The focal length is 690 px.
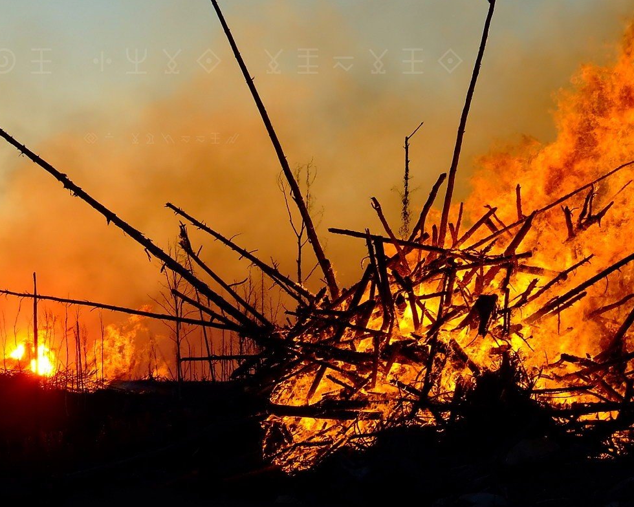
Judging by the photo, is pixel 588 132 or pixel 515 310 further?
pixel 588 132

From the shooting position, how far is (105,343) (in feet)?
135

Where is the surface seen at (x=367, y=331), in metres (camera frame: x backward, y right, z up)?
(-6.34, 0.47, -0.71)

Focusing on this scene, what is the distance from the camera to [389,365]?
645 centimetres

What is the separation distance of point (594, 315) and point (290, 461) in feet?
12.0

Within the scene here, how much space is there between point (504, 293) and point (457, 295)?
63cm

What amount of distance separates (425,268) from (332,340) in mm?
1224

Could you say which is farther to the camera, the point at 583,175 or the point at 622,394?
the point at 583,175

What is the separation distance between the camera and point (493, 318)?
21.6ft

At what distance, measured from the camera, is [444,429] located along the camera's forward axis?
242 inches

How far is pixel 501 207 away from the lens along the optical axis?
8872mm

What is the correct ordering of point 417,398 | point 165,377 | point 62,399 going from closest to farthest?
point 417,398
point 62,399
point 165,377

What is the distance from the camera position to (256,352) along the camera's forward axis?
7294 millimetres

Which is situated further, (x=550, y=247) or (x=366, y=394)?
(x=550, y=247)

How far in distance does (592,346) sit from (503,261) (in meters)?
1.71

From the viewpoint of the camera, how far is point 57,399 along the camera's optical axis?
16.4 meters

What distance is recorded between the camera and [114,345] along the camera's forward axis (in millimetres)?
40599

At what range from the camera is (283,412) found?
20.9 feet

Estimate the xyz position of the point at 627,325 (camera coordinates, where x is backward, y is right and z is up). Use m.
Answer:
(-6.76, 3.07, -0.71)

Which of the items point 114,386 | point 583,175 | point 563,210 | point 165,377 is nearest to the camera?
point 563,210

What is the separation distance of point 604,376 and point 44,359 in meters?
33.6

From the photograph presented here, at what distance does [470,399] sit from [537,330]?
136cm

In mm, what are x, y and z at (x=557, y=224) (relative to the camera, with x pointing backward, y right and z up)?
(-8213, 2897, 353)
